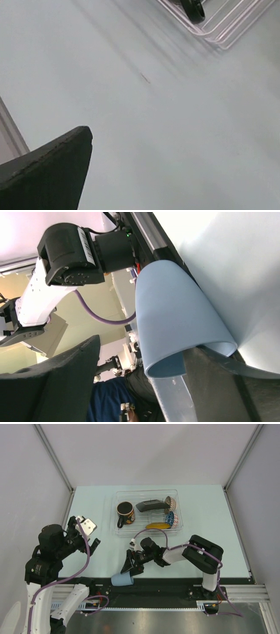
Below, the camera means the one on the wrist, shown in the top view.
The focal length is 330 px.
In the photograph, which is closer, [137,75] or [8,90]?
[137,75]

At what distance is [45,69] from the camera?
2.091 feet

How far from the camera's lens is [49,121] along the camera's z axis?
61.1 centimetres

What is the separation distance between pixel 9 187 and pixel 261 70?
1.376 ft

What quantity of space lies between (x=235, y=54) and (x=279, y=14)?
8.5 cm

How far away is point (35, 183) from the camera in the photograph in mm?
105

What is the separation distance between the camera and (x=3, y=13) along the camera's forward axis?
2.365 feet

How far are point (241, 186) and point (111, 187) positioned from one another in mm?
203

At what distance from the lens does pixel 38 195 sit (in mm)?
107

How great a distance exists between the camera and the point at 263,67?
1.472 ft

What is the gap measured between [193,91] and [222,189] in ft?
0.485

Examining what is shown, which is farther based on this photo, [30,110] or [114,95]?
[30,110]

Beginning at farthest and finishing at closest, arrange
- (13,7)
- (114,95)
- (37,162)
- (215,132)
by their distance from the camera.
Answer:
(13,7) → (114,95) → (215,132) → (37,162)

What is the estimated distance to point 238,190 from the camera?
0.436 m

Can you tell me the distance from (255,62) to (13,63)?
0.467 meters

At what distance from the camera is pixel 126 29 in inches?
22.47

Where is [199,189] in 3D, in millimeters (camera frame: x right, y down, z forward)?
(84, 119, 462)

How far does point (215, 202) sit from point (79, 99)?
28.8 centimetres

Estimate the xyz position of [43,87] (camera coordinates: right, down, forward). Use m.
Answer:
(-0.174, -0.033, 0.632)

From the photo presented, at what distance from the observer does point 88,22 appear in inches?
24.07

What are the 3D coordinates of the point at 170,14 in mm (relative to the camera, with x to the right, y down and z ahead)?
(51, -149, 536)

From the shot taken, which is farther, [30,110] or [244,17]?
[30,110]

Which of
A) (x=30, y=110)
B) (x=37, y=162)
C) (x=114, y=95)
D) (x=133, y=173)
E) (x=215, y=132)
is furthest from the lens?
(x=30, y=110)
